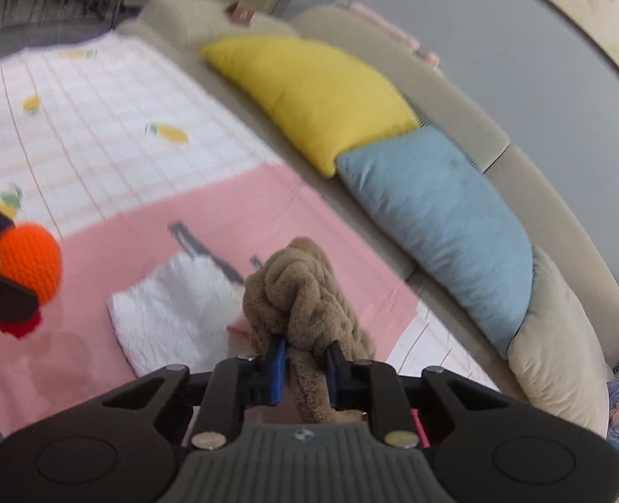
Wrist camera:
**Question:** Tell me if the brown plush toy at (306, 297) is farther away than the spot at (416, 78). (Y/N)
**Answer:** N

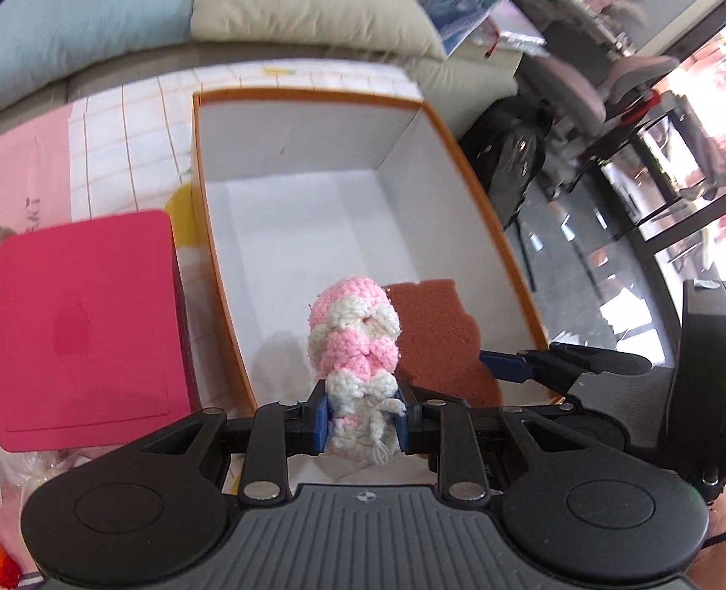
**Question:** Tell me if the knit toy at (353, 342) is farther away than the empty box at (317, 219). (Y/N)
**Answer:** N

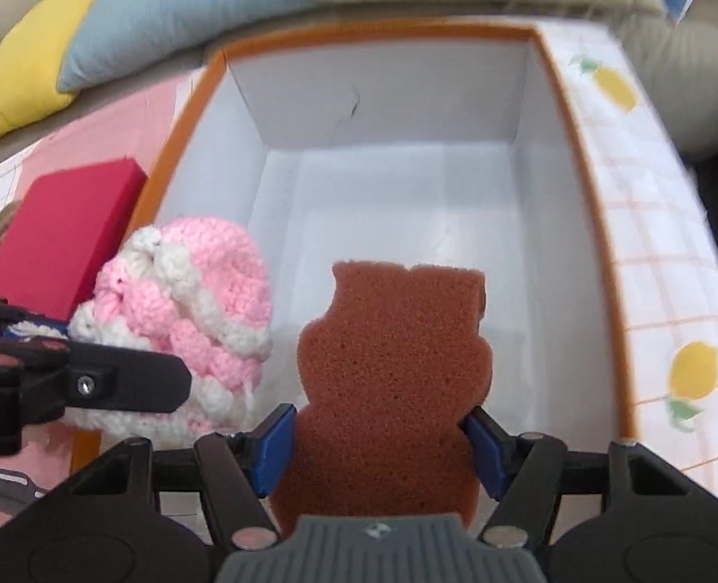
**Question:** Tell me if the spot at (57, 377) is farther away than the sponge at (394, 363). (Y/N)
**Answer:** N

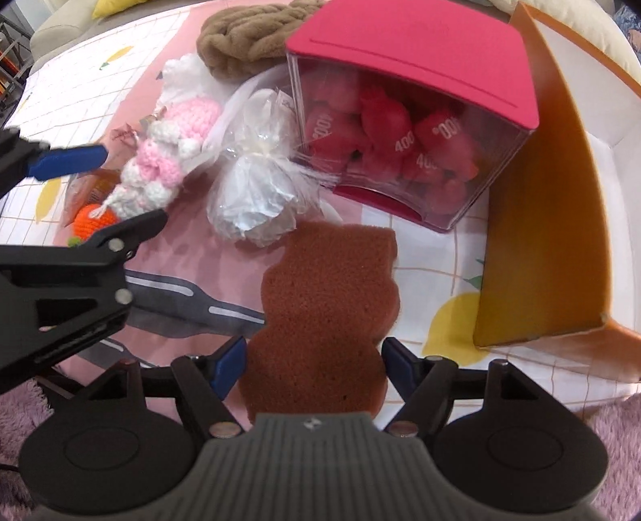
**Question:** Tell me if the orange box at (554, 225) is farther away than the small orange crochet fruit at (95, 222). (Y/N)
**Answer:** N

